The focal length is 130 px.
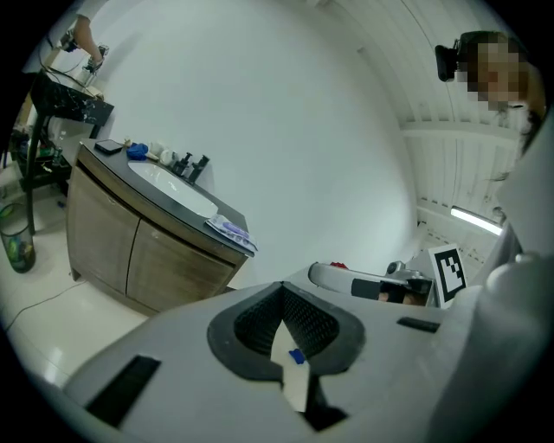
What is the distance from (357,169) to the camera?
3.500 ft

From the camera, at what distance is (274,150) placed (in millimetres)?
796

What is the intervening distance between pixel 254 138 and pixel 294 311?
881 mm

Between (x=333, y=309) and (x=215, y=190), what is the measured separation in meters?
0.855

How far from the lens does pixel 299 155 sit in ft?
2.817

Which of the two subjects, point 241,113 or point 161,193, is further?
point 241,113

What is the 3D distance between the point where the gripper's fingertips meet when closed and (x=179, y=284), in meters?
0.523

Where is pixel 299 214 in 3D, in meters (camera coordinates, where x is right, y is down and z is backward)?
(0.176, -0.048, -1.024)

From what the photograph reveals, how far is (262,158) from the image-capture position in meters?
0.792

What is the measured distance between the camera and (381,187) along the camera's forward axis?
4.156 feet

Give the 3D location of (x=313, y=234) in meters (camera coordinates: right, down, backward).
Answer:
(0.324, 0.133, -1.146)

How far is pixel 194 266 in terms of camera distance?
40.0 cm

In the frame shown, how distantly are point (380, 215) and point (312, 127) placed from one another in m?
1.377

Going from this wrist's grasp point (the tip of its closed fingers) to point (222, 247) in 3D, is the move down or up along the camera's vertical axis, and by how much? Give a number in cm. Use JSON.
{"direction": "down", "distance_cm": 3.9}

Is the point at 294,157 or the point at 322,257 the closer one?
the point at 294,157

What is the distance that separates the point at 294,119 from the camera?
0.758m

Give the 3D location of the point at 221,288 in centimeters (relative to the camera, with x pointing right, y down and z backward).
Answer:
(-23.0, 27.9, -47.1)

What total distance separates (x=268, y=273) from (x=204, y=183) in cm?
90.2

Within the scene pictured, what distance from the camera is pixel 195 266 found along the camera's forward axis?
40.0 centimetres

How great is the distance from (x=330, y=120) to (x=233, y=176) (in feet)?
2.789

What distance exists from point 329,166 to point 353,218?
0.635 m

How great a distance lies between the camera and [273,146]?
785 millimetres

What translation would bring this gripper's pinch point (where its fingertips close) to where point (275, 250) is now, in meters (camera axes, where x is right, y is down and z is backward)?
(-0.025, 0.200, -0.959)

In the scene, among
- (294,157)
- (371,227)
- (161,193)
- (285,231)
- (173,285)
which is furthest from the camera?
(371,227)

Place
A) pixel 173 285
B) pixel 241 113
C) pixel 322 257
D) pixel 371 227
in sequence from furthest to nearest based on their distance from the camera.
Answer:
1. pixel 371 227
2. pixel 322 257
3. pixel 241 113
4. pixel 173 285

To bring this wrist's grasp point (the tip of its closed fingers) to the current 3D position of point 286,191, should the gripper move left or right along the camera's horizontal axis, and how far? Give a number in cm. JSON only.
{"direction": "right", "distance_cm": 5.2}
